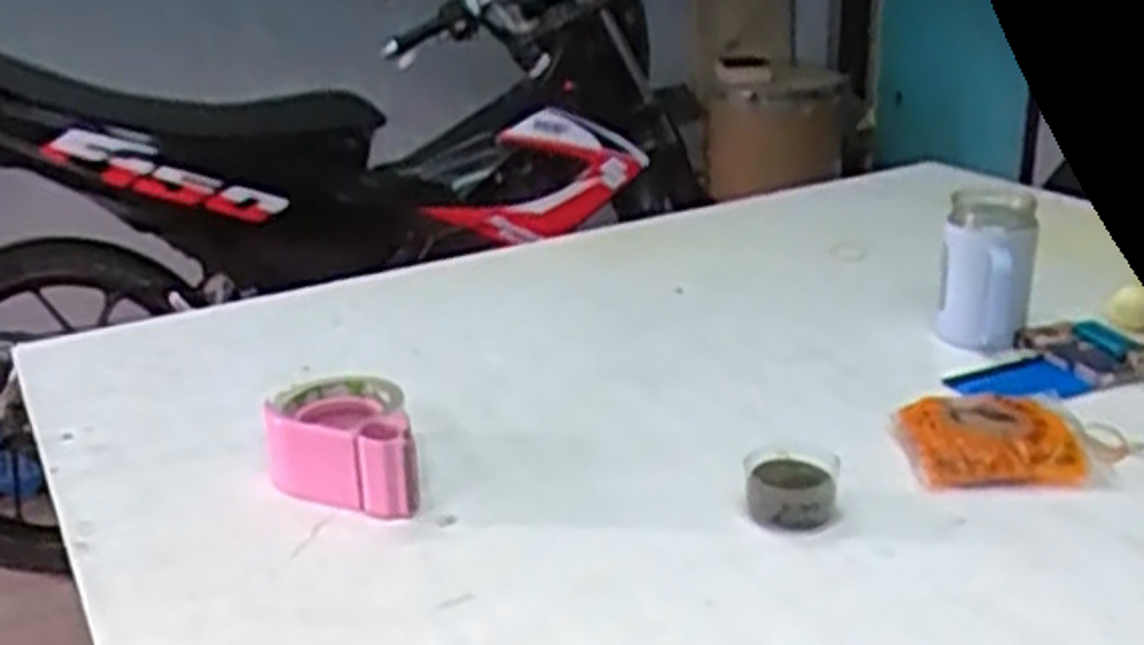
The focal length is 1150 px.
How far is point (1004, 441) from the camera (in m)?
0.795
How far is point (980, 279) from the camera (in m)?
0.958
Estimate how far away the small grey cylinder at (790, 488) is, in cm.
78.0
